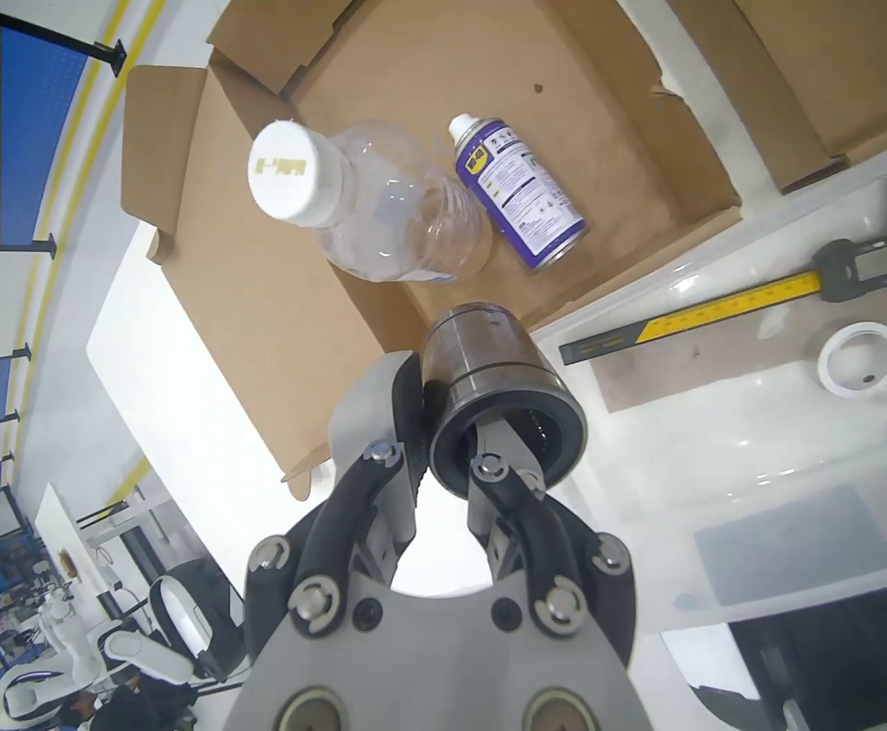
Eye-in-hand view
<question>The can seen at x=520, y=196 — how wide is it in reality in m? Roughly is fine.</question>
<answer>0.04 m.</answer>
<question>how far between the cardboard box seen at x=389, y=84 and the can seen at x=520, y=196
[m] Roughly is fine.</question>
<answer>0.16 m.</answer>
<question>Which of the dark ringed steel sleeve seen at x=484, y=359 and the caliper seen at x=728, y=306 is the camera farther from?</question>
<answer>The caliper.</answer>
